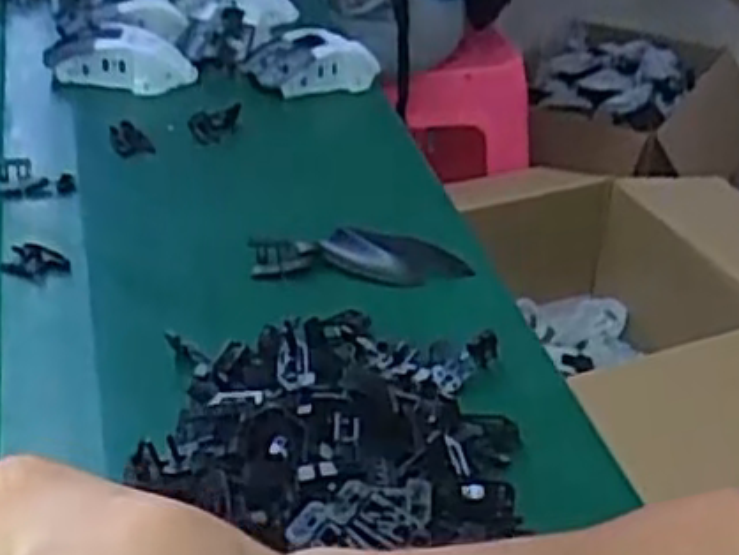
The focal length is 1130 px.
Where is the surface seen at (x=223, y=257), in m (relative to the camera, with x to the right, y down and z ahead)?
(-0.087, -0.011, 0.680)

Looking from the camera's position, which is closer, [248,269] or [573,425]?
[573,425]

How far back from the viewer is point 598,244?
141.8 cm

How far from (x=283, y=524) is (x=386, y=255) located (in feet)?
0.836

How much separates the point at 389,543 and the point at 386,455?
0.047m

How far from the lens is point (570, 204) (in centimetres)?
137.3

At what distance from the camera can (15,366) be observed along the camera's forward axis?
59.0 cm

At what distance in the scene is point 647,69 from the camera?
2.043 m

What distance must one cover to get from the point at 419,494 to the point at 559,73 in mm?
1706

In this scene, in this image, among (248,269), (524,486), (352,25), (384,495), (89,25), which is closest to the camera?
(384,495)

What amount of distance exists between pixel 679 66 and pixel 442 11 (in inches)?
28.45

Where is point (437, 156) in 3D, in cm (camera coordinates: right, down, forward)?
(9.7, -16.9, 164.5)

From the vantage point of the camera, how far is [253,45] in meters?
0.928

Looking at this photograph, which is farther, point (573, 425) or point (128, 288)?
point (128, 288)

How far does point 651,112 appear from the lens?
195.6 centimetres

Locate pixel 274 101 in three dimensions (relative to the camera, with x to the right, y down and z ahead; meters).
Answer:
(-0.072, -0.132, 0.881)

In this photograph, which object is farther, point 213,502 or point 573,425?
point 573,425

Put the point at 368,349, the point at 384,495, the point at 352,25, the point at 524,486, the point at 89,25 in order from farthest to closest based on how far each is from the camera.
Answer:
the point at 352,25
the point at 89,25
the point at 368,349
the point at 524,486
the point at 384,495

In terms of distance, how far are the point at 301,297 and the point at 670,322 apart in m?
0.968

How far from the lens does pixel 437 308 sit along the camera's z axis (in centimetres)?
65.2

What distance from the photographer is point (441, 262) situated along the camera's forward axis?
0.689 meters

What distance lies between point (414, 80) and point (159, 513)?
55.18 inches

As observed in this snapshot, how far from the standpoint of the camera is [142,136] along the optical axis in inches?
31.66
